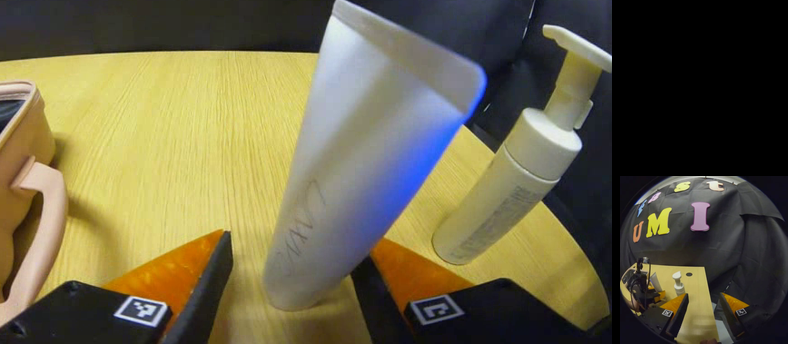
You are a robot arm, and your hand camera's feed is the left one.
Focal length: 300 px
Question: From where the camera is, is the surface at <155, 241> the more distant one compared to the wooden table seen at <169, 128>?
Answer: no

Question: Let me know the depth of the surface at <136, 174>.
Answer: The surface at <136, 174> sits about 18.9 cm away.

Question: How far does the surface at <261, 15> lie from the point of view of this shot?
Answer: Close to 35.5 cm.

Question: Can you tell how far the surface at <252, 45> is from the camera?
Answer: I'd say 39.5 cm.

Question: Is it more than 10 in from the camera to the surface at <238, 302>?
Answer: no

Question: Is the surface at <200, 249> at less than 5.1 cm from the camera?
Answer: no

